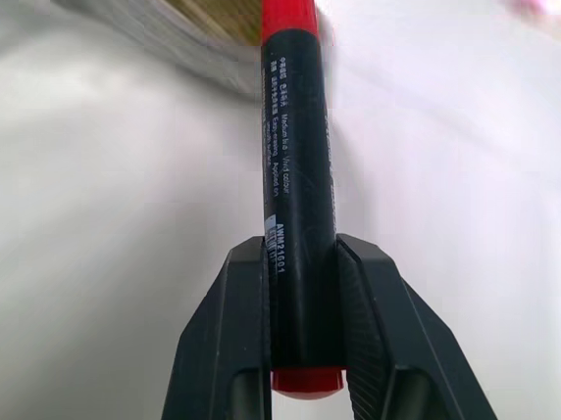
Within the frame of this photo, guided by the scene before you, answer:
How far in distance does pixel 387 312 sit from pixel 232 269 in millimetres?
29

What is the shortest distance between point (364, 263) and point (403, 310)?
0.042ft

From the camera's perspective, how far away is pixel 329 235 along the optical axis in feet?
0.30

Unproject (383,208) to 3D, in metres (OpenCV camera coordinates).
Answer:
(0.059, -0.001, 0.223)

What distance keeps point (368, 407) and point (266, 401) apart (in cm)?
1.9

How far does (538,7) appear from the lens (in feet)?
1.47

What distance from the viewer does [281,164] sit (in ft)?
0.32

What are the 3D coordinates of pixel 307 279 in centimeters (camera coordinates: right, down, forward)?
(0.6, 1.5, 8.4)

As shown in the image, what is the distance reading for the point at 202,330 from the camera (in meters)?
0.06

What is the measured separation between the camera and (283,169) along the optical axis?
96 mm

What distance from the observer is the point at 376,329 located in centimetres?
6.3

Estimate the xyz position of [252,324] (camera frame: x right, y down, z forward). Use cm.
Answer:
(-0.5, 1.9, 6.2)

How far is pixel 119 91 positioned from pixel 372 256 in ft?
0.70

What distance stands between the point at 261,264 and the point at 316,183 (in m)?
0.03

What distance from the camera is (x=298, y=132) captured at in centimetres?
9.9

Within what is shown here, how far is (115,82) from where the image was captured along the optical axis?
0.24m

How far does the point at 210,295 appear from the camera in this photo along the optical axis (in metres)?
0.07
